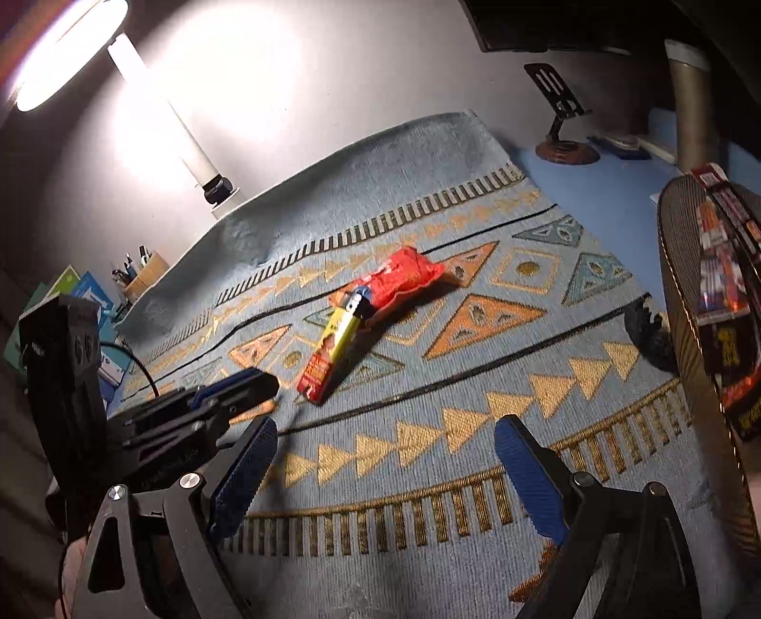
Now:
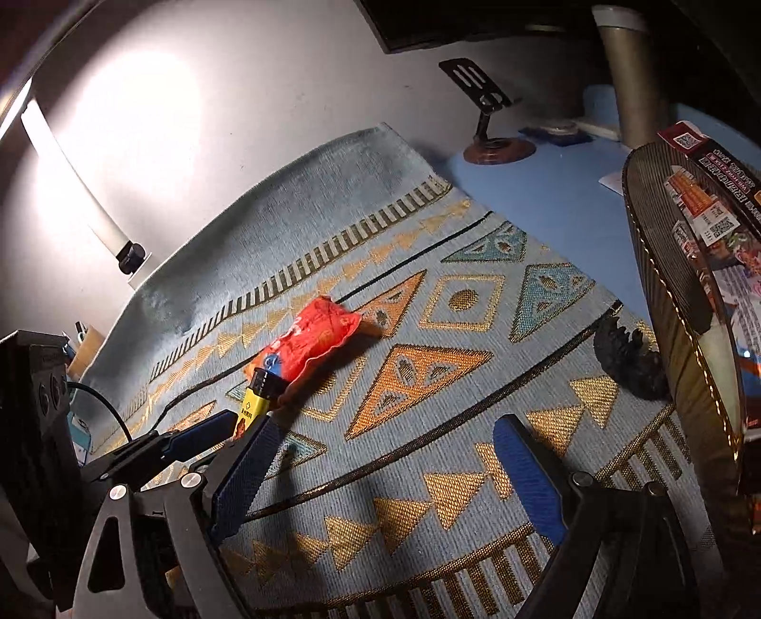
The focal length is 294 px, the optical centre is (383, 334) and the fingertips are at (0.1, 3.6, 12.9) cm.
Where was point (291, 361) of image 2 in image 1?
[381, 292]
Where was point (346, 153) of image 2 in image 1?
[435, 130]
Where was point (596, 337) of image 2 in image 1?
[626, 316]
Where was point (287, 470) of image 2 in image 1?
[366, 382]
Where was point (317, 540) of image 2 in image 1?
[385, 441]
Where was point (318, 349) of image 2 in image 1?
[407, 286]
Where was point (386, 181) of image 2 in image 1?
[469, 161]
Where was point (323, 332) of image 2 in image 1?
[412, 273]
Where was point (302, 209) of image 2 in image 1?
[391, 171]
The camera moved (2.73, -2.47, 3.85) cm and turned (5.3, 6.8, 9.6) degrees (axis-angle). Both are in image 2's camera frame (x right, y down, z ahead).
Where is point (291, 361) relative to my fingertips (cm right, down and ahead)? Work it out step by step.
Match in image 1: (381, 292)
Lens distortion: too large to triangulate
Depth ≈ 17.3 cm
Right of the camera ≈ -5.6 cm
Down from the camera ≈ 1.6 cm
Offset = (right, down, depth) - fingertips = (-5.6, 1.6, 17.3) - (0.1, 3.6, 12.9) = (-5.7, -2.0, 4.4) cm
If I closed now, would that point be between the fingertips? no
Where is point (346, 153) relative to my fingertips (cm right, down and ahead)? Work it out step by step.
Match in image 1: (435, 130)
Lens distortion: too large to triangulate
Depth ≈ 26.2 cm
Right of the camera ≈ -3.9 cm
Down from the camera ≈ -18.9 cm
Offset = (right, down, depth) - fingertips = (-3.9, -18.9, 26.2) - (0.1, 3.6, 12.9) = (-4.0, -22.5, 13.3) cm
If I closed now, would that point be between the fingertips? no
